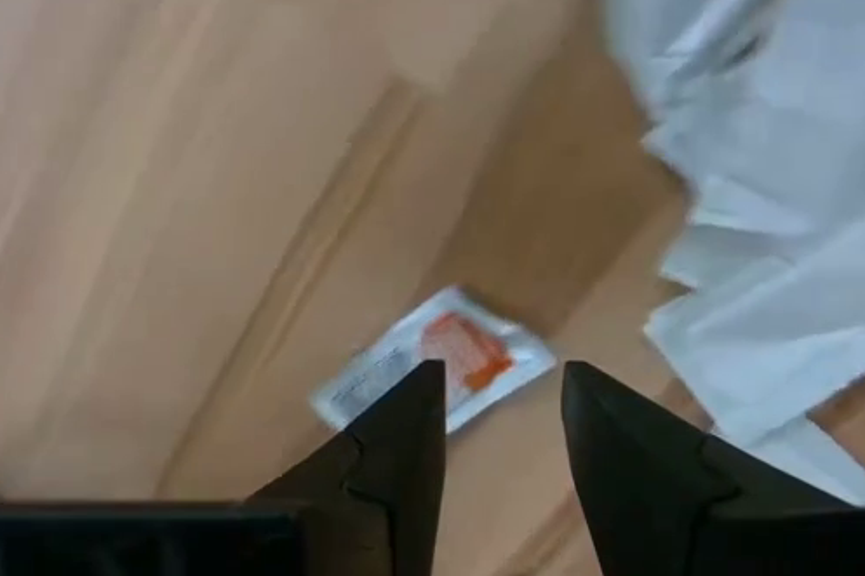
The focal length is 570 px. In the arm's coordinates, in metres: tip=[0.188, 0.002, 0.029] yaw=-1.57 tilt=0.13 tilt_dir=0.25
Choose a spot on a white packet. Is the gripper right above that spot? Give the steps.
White packet: pixel (496, 357)
Where the gripper would land: (498, 337)
Gap right in the picture ≈ -0.001 m
Gap up in the picture ≈ -0.006 m
Picture right, in the arm's axes = (cos(yaw), sin(yaw)) = (cos(-1.57), sin(-1.57)) = (0.001, -1.000)
Picture up, in the arm's axes = (-sin(yaw), cos(yaw)) = (1.000, 0.001)
Move = gap right × picture right + gap up × picture up = -0.001 × (0.001, -1.000) + (-0.006) × (1.000, 0.001) = (-0.006, 0.001) m
New position = tip + move = (0.188, 0.002) + (-0.006, 0.001) = (0.182, 0.003) m
Length of the move = √((-0.006)² + 0.001²) = 0.006 m
Lined up (within 0.02 m)? 0.006 < 0.02, so yes
